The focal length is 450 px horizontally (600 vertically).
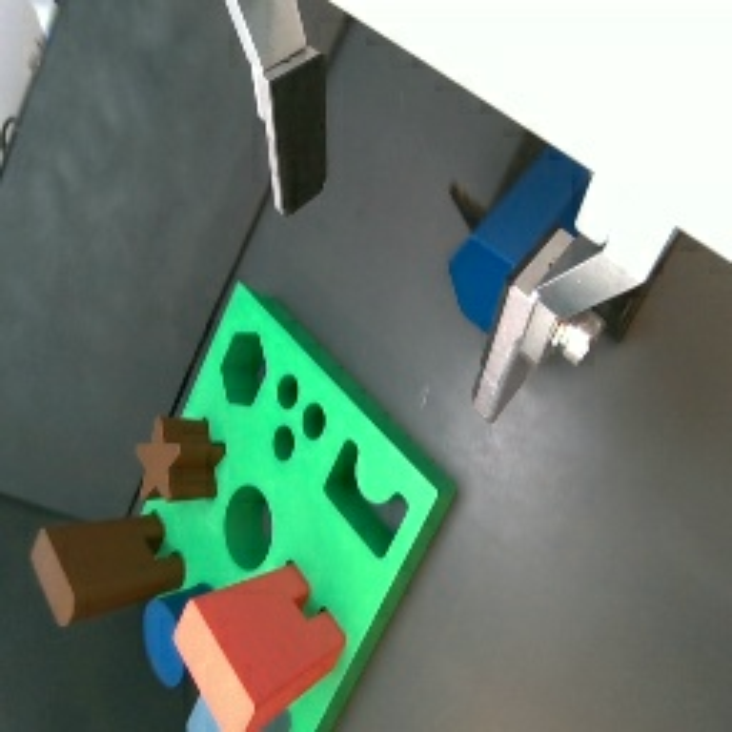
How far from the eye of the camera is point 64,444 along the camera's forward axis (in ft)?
1.561

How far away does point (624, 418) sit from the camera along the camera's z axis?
298 mm

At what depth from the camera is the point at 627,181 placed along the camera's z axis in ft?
0.221

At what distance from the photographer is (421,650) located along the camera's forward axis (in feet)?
1.137

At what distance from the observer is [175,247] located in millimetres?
451

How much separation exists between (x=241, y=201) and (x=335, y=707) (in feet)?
1.172

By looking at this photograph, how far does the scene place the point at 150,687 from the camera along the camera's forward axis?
1.403 feet

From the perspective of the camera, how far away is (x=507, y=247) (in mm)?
221

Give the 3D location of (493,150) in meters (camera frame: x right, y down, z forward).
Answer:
(0.109, -0.132, 0.358)

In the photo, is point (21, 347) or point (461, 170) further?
point (21, 347)

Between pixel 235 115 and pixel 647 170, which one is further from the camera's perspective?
pixel 235 115

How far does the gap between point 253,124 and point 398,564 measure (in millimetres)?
336

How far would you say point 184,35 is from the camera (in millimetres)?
405

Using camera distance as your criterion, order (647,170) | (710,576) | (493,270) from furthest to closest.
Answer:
(710,576), (493,270), (647,170)

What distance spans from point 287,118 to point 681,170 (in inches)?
4.60

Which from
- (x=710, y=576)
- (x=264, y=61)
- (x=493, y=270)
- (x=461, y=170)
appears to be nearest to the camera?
(x=264, y=61)

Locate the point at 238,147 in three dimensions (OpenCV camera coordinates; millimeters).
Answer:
(-117, -164, 439)

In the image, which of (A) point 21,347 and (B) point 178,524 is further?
(A) point 21,347

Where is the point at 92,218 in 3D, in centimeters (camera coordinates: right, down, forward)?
(-25.5, -10.9, 42.8)

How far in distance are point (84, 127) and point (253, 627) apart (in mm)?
366

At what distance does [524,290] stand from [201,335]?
16.90 inches

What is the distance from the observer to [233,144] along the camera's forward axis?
0.438 meters

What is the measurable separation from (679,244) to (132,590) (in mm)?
445
